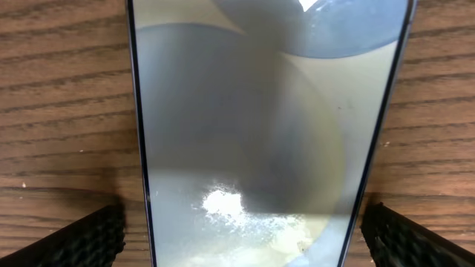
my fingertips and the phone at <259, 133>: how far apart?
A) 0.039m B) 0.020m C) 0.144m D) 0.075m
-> A
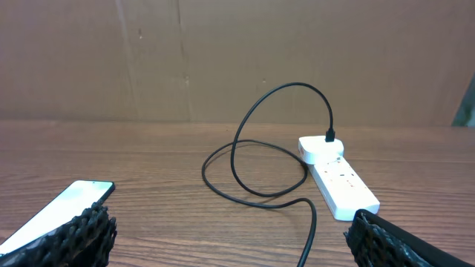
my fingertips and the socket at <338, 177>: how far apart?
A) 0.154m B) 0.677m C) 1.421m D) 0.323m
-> D
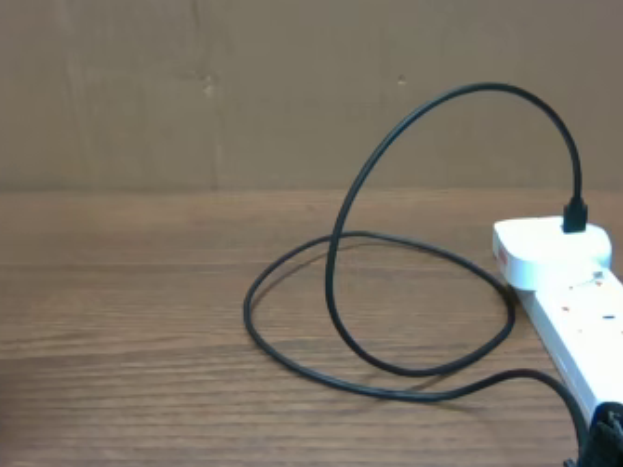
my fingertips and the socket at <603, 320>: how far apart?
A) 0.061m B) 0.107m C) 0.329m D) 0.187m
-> C
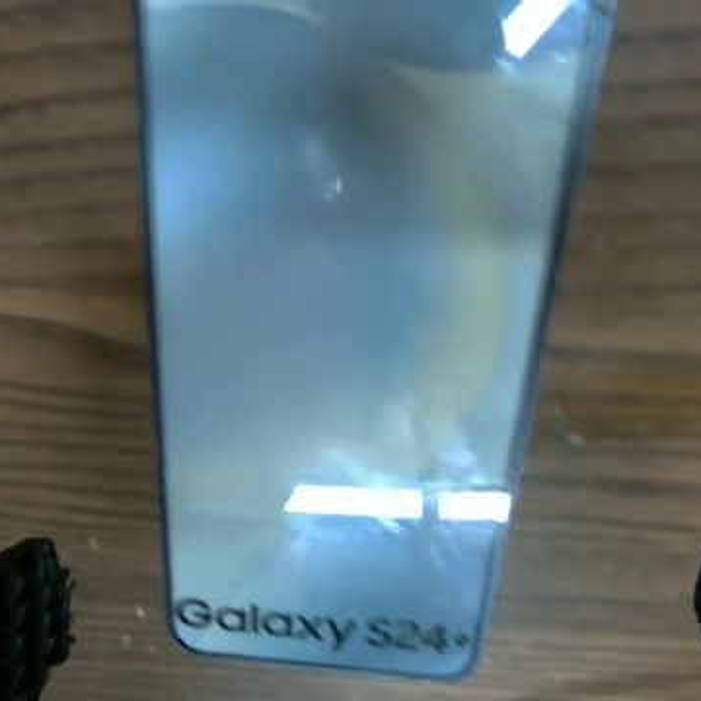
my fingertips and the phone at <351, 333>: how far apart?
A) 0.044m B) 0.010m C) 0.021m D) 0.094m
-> A
